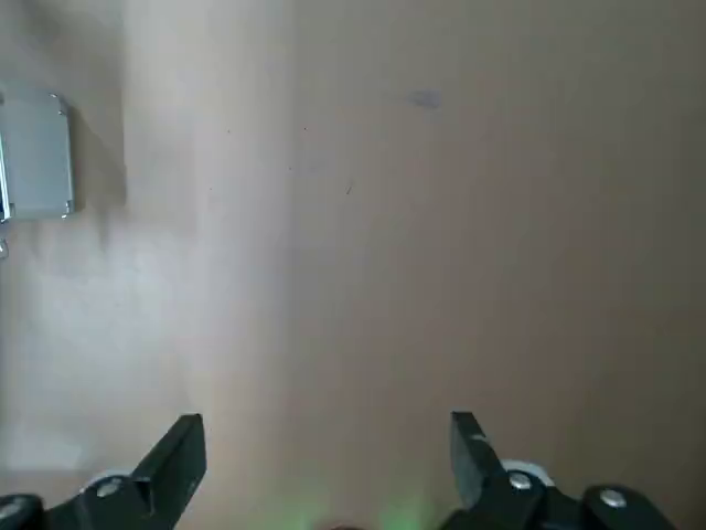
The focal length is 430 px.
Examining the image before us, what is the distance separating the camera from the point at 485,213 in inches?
22.87

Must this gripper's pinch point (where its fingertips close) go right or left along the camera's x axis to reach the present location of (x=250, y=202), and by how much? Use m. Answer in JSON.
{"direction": "left", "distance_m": 0.136}

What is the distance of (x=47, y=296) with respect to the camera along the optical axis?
2.105ft

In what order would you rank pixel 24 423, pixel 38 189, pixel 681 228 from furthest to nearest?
pixel 24 423
pixel 681 228
pixel 38 189

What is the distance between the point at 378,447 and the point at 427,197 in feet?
1.28

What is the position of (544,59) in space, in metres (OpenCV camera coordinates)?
(0.240, -0.263, 0.536)

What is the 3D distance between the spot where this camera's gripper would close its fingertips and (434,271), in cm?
46.4

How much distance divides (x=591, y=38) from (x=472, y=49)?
5.79 inches

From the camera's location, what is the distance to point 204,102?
571 millimetres

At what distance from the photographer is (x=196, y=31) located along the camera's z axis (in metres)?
0.55

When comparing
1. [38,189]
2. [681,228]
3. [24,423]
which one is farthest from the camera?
[24,423]

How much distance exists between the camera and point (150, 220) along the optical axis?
60.9 centimetres

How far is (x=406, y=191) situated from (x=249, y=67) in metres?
0.26

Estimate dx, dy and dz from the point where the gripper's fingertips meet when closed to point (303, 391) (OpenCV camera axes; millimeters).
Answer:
(-68, 135, 494)

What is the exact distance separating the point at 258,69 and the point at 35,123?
281mm

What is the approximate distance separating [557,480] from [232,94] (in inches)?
29.24

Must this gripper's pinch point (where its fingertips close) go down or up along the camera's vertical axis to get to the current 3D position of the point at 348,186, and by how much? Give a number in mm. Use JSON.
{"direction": "up", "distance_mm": 165}

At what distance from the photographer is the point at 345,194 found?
58.7 centimetres

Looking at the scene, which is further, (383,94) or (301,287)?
(301,287)

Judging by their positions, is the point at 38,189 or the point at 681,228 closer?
the point at 38,189

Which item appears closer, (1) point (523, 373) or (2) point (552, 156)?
(2) point (552, 156)

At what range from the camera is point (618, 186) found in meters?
0.56

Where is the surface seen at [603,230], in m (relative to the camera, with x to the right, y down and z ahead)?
(0.339, -0.050, 0.576)

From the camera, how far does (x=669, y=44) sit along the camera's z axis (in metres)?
0.53

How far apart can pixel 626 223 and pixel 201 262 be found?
59.3 cm

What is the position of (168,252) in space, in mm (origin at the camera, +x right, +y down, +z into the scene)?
(-270, -21, 617)

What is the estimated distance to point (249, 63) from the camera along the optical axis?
557mm
